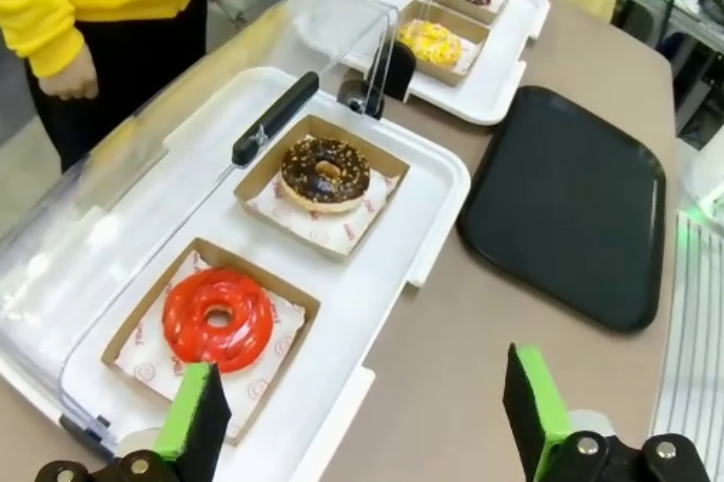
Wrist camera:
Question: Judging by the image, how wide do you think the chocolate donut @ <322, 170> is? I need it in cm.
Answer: 9.0

